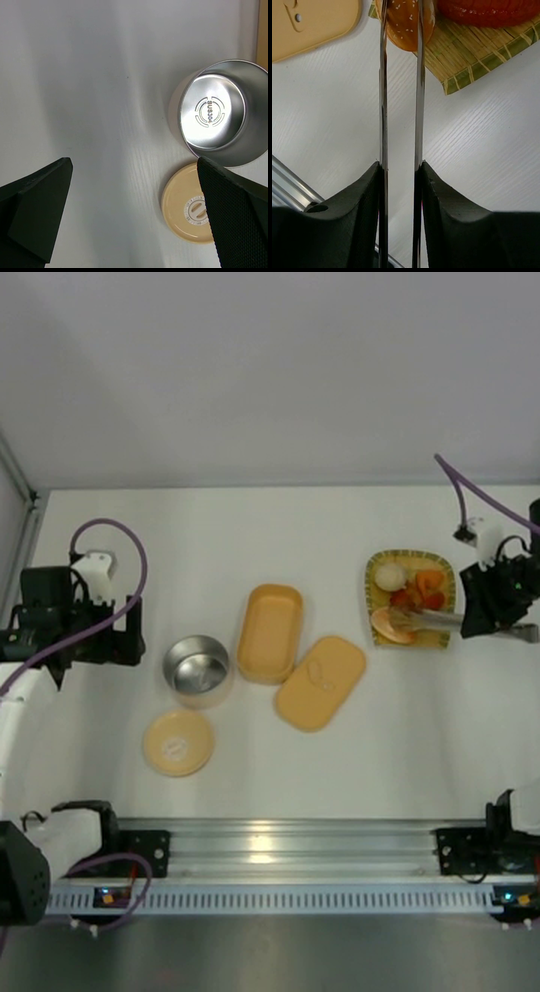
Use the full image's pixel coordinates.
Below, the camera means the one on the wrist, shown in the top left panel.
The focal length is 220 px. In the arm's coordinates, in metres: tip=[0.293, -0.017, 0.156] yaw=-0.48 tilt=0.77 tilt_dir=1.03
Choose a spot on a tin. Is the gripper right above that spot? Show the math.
Tin: at (229, 112)
Going straight down, the gripper lands at: (128, 138)
Gap right in the picture ≈ 0.131 m
Gap up in the picture ≈ 0.033 m
Picture right, in the arm's axes = (cos(yaw), sin(yaw)) = (cos(-0.48), sin(-0.48)) = (0.887, -0.462)
Picture up, in the arm's axes = (-sin(yaw), cos(yaw)) = (0.462, 0.887)
Move = gap right × picture right + gap up × picture up = 0.131 × (0.887, -0.462) + 0.033 × (0.462, 0.887) = (0.131, -0.031) m
Target = tip + move = (0.293, -0.017) + (0.131, -0.031) = (0.424, -0.048) m
Length of the move = √(0.131² + (-0.031)²) = 0.135 m
Lined up (within 0.02 m)? 0.135 ≥ 0.02, so no
